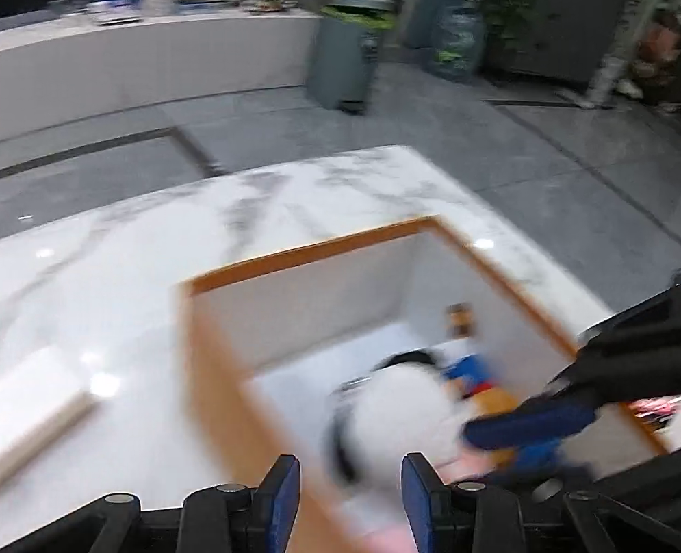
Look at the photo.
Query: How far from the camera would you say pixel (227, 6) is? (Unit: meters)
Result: about 1.617 m
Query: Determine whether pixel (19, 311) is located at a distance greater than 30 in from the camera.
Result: no
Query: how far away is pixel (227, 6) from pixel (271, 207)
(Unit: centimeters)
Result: about 143.0 cm
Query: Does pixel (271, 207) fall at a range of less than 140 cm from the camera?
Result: yes
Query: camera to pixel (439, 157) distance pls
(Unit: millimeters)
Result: about 1732 mm
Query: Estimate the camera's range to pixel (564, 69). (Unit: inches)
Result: about 108.9 in
